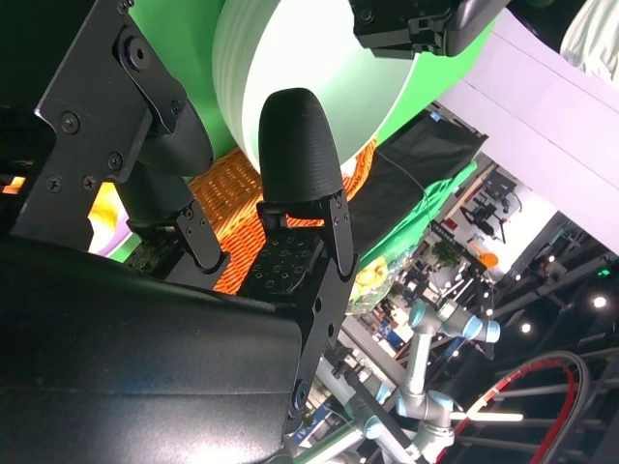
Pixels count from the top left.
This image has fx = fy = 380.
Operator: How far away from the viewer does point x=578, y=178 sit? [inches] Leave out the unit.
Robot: 92.0
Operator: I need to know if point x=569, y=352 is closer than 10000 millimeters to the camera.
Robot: Yes
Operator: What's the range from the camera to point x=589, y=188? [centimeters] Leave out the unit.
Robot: 232.5
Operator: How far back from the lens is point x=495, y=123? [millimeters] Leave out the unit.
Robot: 2549
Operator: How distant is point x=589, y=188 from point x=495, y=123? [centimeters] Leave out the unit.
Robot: 71.0
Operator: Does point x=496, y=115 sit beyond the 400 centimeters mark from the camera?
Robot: No
